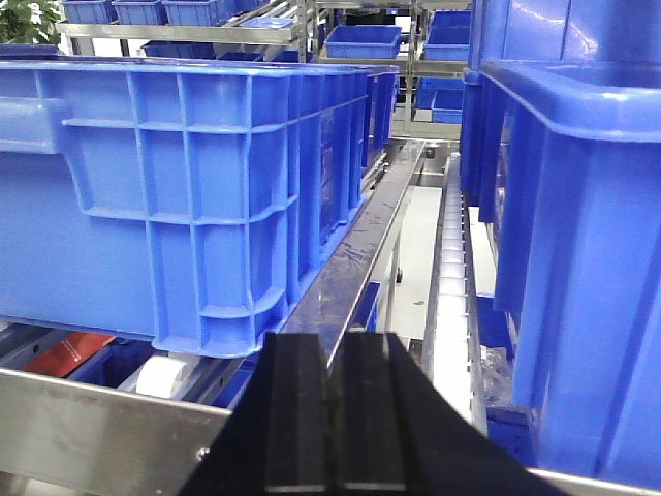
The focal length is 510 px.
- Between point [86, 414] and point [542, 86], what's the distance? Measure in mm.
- 255 millimeters
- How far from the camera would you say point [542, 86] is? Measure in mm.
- 215 millimeters
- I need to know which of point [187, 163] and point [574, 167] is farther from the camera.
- Point [187, 163]
